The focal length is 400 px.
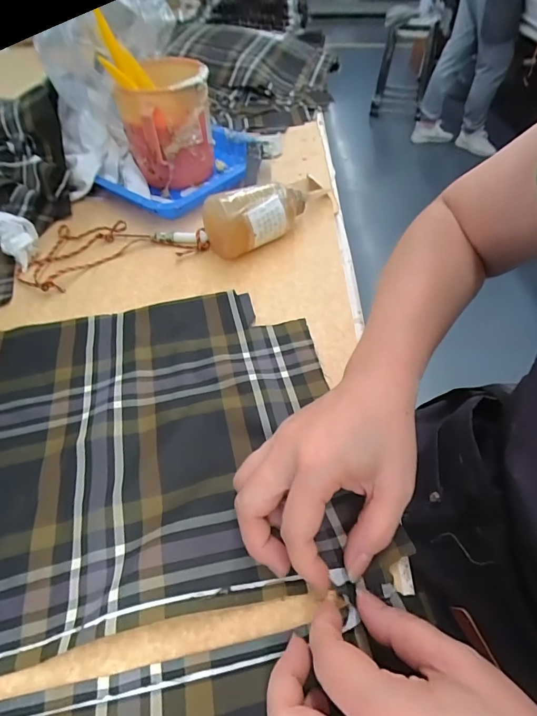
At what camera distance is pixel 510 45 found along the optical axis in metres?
1.90

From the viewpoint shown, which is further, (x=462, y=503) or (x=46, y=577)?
(x=462, y=503)

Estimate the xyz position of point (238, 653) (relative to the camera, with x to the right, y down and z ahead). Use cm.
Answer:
(-1.6, 15.8, 21.5)

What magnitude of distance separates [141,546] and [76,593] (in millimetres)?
43

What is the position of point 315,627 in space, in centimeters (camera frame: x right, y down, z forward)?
(2.3, 13.4, 20.0)

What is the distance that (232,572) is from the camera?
0.24 meters

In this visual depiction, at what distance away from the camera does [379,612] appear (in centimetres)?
20.8

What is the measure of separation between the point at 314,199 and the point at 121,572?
1.393ft

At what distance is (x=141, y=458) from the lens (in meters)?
0.30

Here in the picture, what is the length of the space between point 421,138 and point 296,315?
8.402ft

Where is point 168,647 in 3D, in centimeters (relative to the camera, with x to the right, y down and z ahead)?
(-5.5, 15.9, 22.1)

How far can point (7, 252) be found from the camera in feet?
1.47

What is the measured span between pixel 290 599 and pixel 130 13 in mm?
617

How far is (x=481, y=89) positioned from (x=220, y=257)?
2373 mm

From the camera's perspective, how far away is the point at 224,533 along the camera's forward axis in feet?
0.83

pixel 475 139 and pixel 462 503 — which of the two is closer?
pixel 462 503

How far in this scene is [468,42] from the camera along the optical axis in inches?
81.26

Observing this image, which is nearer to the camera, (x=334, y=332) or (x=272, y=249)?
(x=334, y=332)

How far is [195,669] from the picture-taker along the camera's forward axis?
213 millimetres

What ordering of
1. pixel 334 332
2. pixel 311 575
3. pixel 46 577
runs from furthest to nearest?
pixel 334 332 > pixel 46 577 > pixel 311 575

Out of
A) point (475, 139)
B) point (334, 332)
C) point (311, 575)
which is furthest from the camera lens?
point (475, 139)

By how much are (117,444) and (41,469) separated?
0.184ft

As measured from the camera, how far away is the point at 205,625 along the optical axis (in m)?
0.23
